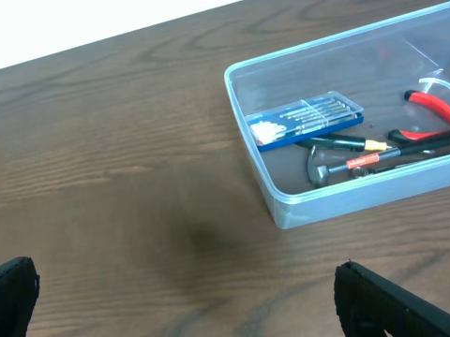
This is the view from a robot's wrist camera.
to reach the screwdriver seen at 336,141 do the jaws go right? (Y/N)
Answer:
Y.
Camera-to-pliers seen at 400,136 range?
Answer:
About 36 cm.
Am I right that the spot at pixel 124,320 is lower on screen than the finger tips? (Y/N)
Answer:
Y.
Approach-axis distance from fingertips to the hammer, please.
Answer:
About 25 cm.
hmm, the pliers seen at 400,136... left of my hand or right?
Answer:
Right.
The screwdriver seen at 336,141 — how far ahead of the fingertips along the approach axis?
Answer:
About 27 cm.
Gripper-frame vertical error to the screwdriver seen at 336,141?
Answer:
6 cm down.
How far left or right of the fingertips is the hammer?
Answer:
29 cm to the right.
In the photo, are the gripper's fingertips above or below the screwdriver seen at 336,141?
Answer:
Below.
